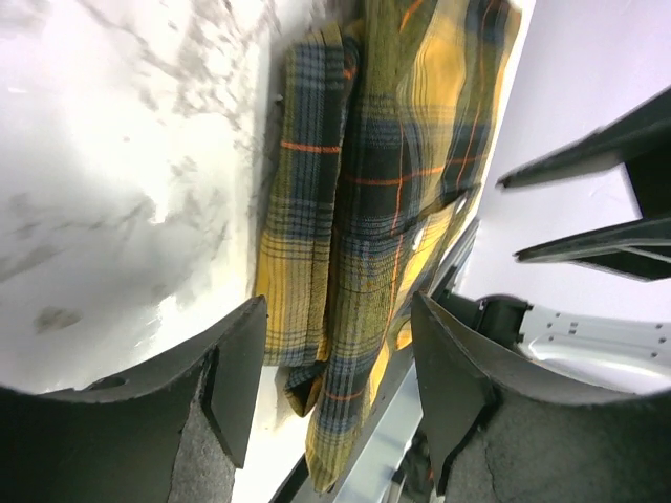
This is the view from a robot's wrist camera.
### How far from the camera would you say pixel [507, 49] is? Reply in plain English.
It's about 307mm away.

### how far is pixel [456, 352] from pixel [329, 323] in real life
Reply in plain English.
The distance is about 107mm.

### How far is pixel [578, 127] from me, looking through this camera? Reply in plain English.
It's 728mm away.

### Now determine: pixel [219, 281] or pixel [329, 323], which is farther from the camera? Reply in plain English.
That's pixel [329, 323].

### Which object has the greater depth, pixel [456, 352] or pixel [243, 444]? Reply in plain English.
Pixel [243, 444] is further away.

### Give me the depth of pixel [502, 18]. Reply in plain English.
Its depth is about 278mm.

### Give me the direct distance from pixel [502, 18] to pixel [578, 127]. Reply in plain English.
I'd say 553mm.

